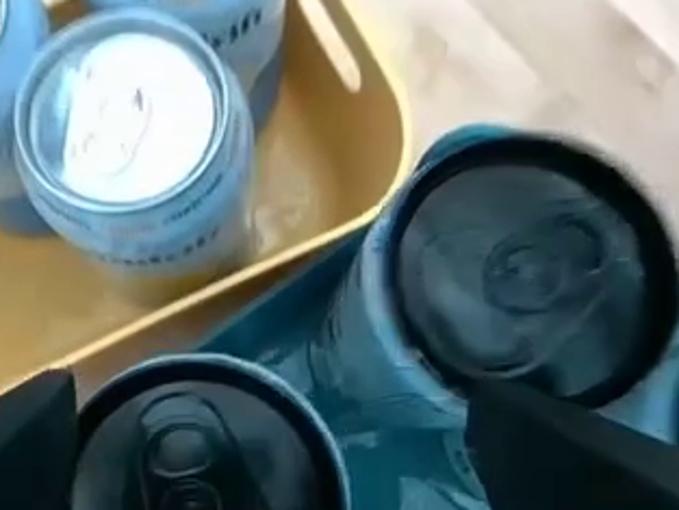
Looking at this photo, what's the depth of the spot at (343, 443), in inches? Somewhere near 10.8in.
How much distance separates the camera from the spot at (580, 432), in inches? Its depth is about 3.5in.
Now find how far the spot at (31, 276) is from the spot at (304, 126). [inches] Roughly 5.2in in a straight line.
depth of the spot at (304, 126)
[inches] Somewhere near 11.9in.
Depth of the spot at (31, 276) from the viewer, in inches? Depth: 11.0in.
Of the spot at (176, 33) and the spot at (68, 413), which one is farther from the camera? I'd go with the spot at (176, 33).
Distance of the spot at (647, 170) from the lens, in inches? 12.6in from the camera.
Taking depth into account, what's the distance between the spot at (580, 432) and the spot at (343, 443), in inches? About 7.6in, straight-line.
